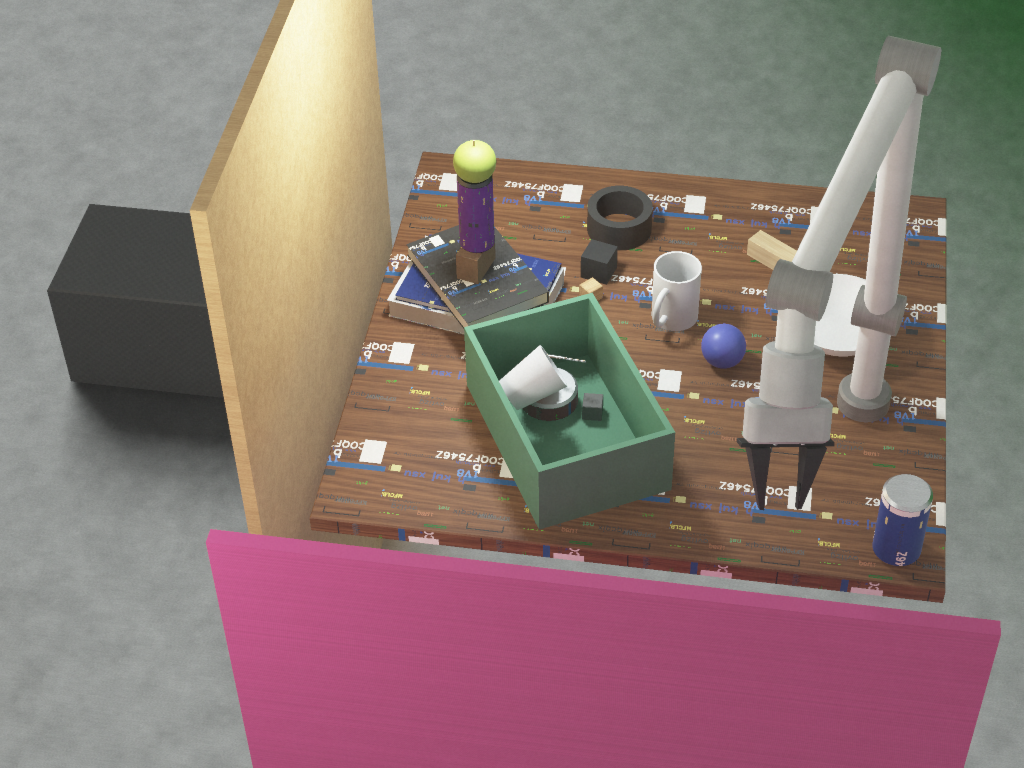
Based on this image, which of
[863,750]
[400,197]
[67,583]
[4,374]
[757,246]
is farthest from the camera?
[400,197]

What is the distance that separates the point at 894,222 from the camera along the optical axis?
2.434m

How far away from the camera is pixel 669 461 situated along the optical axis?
2.608 meters

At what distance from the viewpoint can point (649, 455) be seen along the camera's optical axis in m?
2.583

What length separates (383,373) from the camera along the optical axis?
9.270 feet

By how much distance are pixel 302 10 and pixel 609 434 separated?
74.0cm

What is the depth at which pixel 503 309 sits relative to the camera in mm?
2821

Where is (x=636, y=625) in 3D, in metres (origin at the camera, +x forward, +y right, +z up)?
(2.143, 0.142, -0.275)

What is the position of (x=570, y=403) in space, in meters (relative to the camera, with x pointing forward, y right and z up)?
(2.734, 0.085, -0.028)

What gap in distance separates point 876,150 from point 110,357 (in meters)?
2.058

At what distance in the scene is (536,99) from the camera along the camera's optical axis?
14.886 feet

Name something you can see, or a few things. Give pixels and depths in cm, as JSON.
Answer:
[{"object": "cup", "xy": [532, 379], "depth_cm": 263.7}, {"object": "mug", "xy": [676, 291], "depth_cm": 281.9}]

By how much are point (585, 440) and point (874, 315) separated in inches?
17.65

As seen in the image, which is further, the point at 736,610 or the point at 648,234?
the point at 648,234

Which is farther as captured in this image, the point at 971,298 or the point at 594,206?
the point at 971,298

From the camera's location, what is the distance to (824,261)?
2166mm

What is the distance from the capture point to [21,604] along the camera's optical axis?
3494 millimetres

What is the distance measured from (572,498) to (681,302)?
41.2cm
